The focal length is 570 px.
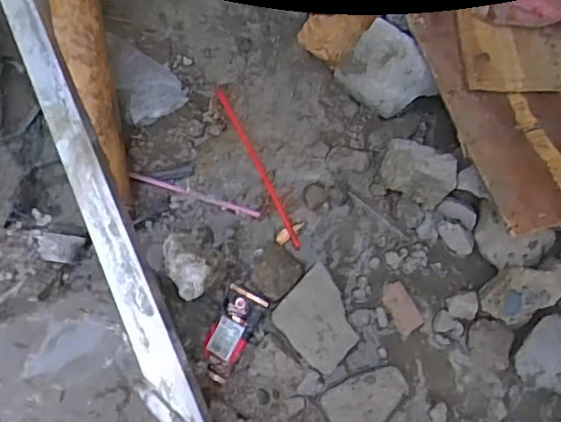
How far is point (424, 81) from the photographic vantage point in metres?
0.737

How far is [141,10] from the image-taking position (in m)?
0.869

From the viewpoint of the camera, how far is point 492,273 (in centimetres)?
71.1

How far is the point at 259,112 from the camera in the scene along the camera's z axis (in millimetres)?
800

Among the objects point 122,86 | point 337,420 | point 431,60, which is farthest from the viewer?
point 122,86

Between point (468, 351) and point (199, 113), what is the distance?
48.0cm

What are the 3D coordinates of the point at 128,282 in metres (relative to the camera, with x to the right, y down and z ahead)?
(-0.109, 0.052, 0.406)

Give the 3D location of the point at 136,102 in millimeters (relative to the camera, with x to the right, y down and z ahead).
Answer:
(-204, -153, 799)

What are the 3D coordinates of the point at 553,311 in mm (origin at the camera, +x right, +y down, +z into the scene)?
(336, 124, 696)

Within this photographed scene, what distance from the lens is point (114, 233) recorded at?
41.6 centimetres

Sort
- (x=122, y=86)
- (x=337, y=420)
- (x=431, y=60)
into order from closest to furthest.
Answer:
(x=337, y=420) → (x=431, y=60) → (x=122, y=86)

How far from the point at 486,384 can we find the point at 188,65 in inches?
23.35

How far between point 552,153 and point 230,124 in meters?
0.419

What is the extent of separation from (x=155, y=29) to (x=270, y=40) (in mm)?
177

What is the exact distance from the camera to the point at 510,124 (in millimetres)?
681

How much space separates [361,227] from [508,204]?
0.591ft

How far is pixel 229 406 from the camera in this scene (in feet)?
2.191

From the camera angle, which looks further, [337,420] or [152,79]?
[152,79]

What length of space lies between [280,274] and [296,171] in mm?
148

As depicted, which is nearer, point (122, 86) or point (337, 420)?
point (337, 420)

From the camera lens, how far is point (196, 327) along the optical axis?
71.1 cm

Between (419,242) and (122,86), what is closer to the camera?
(419,242)

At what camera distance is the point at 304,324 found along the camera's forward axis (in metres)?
0.676
